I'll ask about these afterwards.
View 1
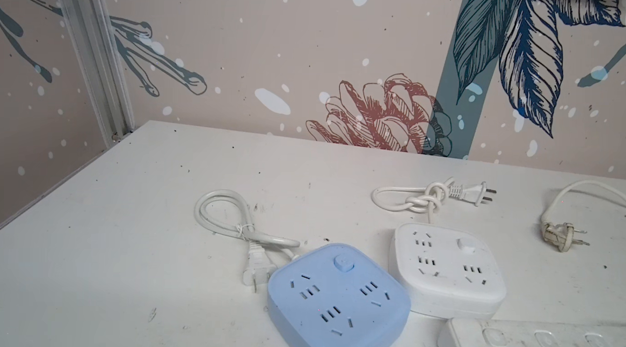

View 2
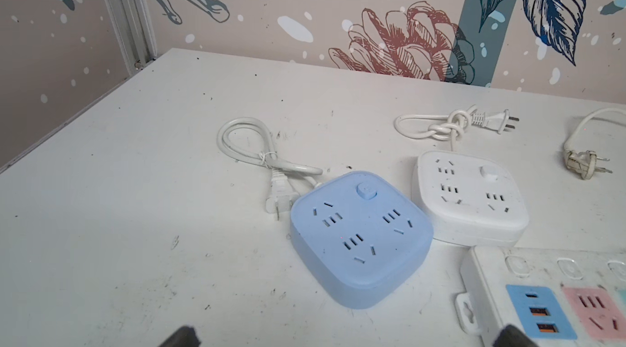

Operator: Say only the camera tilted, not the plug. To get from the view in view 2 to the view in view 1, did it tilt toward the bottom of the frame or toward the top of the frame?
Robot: toward the top of the frame
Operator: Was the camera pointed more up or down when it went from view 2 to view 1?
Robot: up
